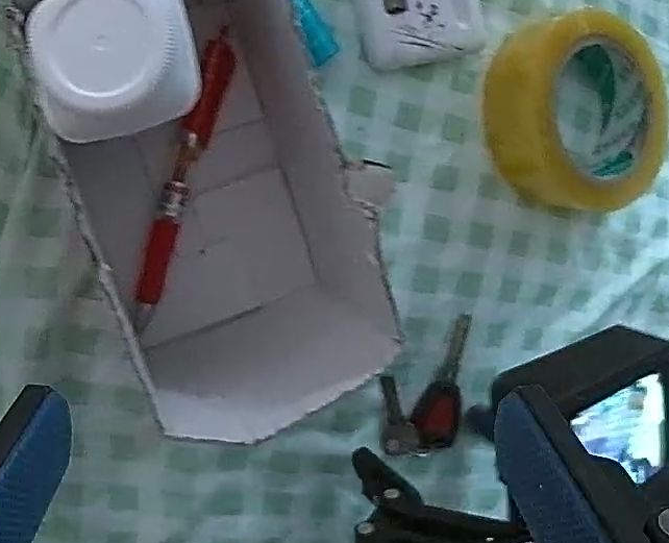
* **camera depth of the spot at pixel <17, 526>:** 7.7 cm
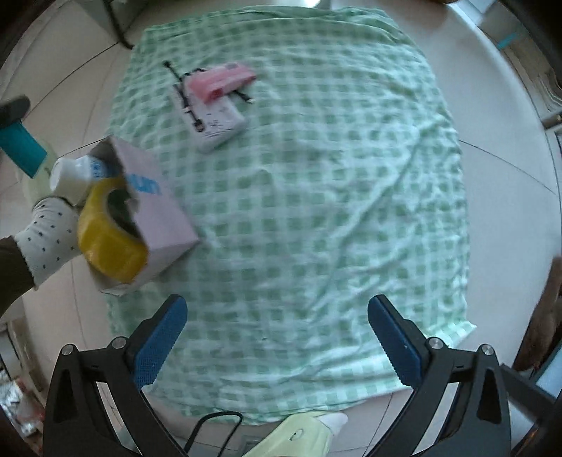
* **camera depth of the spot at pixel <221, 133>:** 29.2 cm
